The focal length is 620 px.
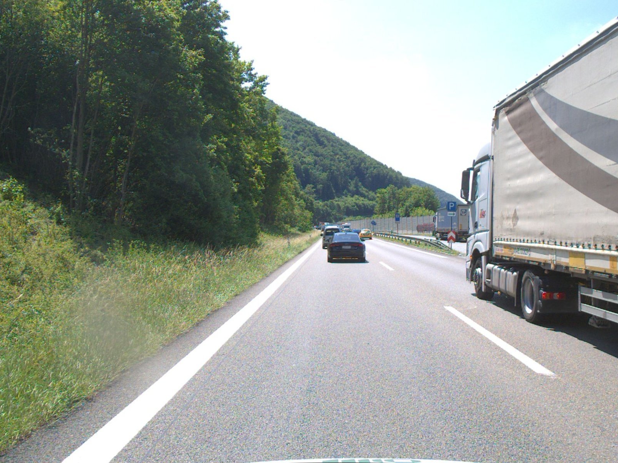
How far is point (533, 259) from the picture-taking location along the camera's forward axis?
10575 mm

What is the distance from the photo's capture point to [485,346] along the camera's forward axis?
27.4 feet

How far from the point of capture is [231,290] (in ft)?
48.0

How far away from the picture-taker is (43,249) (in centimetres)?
1514

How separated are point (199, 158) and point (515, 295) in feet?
63.9

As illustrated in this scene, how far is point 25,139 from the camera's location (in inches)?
1229

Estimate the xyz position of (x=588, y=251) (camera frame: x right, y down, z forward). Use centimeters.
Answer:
(379, 26, 829)

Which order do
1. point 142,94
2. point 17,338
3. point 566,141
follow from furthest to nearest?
point 142,94 → point 566,141 → point 17,338

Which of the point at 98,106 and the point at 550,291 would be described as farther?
the point at 98,106

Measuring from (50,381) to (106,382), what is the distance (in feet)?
2.14

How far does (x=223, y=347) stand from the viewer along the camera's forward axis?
828 centimetres

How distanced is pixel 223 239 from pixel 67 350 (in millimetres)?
25025

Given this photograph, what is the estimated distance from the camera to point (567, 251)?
9034 millimetres

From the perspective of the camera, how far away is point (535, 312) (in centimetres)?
1051

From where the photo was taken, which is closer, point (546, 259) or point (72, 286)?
point (546, 259)

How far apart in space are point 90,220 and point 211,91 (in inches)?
432

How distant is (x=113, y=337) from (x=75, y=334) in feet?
2.62

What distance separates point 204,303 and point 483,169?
23.8ft

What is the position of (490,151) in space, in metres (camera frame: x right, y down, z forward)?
(4.03, -1.70, 13.64)

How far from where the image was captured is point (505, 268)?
1229cm

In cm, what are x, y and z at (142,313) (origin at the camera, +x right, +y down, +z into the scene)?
(-256, 120, 975)

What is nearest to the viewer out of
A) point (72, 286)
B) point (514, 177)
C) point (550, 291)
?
point (550, 291)

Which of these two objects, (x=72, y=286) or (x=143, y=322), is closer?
(x=143, y=322)
